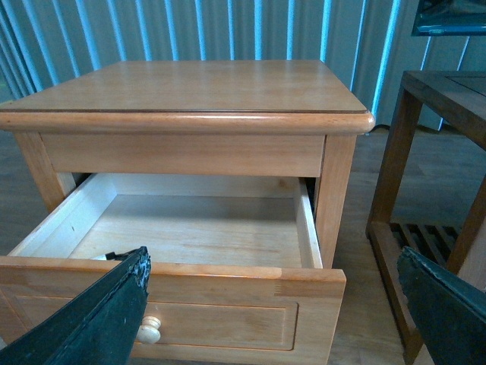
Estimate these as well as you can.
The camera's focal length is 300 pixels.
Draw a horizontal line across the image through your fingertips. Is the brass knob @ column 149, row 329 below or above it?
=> below
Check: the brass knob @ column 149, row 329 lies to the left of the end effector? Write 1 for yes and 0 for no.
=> 1
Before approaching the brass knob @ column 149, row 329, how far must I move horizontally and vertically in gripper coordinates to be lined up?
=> left by 9.7 centimeters, down by 19.0 centimeters
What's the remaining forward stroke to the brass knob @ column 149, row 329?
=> 10.2 centimeters
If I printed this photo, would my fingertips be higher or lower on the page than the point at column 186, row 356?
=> higher
